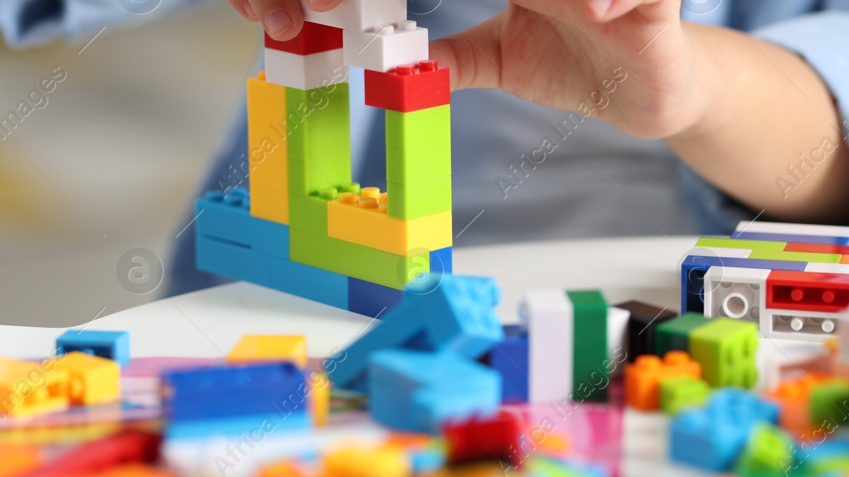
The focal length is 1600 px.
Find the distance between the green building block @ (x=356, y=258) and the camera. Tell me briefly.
I'd estimate 14.6 inches.
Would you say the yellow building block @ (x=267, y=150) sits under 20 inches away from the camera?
yep
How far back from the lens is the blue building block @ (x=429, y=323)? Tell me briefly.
Somewhere near 12.6 inches.
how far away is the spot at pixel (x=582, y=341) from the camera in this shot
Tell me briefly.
12.8 inches.
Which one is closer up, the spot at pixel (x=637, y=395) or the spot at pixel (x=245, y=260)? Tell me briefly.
the spot at pixel (x=637, y=395)
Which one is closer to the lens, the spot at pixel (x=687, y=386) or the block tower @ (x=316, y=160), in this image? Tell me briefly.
The spot at pixel (x=687, y=386) sits closer.
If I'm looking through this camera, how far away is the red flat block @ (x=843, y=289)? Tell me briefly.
13.9 inches from the camera.
